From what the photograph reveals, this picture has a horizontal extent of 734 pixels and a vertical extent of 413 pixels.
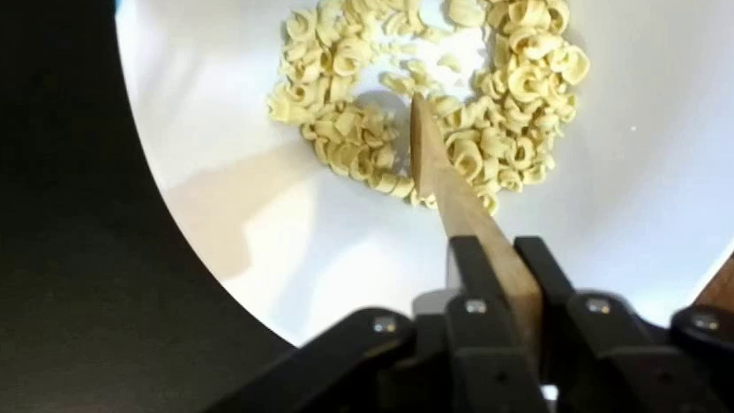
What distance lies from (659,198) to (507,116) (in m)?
0.100

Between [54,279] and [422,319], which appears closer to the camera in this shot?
[422,319]

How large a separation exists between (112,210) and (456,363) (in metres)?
0.382

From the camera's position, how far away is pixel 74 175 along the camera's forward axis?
43.0cm

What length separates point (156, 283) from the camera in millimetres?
451

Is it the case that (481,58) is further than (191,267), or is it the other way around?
(191,267)

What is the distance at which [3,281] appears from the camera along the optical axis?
1.460ft

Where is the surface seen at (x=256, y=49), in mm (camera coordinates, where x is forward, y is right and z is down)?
(350, -59, -83)

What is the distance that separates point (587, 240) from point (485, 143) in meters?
0.082

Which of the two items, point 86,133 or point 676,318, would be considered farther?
point 86,133

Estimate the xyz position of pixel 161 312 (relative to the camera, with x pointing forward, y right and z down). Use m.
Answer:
(0.456, -0.144, 0.075)

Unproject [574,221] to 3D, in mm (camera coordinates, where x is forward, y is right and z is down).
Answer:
(368, 119, 9)

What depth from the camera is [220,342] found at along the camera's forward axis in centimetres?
46.3

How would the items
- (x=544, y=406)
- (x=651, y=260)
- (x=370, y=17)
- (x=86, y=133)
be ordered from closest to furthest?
1. (x=544, y=406)
2. (x=651, y=260)
3. (x=370, y=17)
4. (x=86, y=133)

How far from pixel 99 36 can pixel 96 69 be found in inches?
0.79

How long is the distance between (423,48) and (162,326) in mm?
261

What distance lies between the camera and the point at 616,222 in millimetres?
345

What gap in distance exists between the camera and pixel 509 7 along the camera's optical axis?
0.364m

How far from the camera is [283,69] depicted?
0.374m

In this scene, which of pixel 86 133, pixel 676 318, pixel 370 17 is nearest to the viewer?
pixel 676 318

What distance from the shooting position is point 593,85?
35.4cm

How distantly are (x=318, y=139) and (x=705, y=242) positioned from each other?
21.4cm

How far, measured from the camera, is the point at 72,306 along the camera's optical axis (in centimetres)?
45.2
